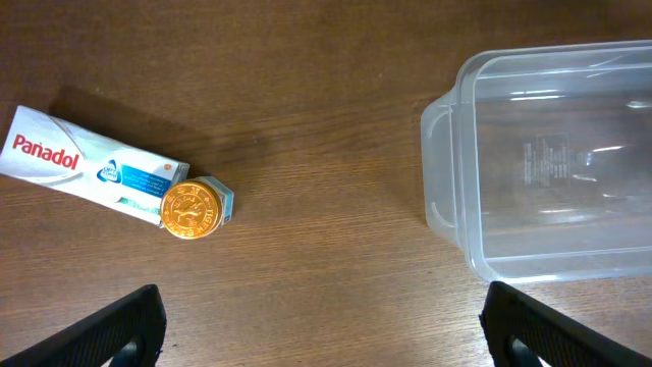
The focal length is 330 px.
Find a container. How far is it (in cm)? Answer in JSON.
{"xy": [537, 127], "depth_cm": 28.6}
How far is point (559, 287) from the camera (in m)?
0.295
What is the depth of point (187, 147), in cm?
26.7
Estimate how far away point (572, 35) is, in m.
0.286
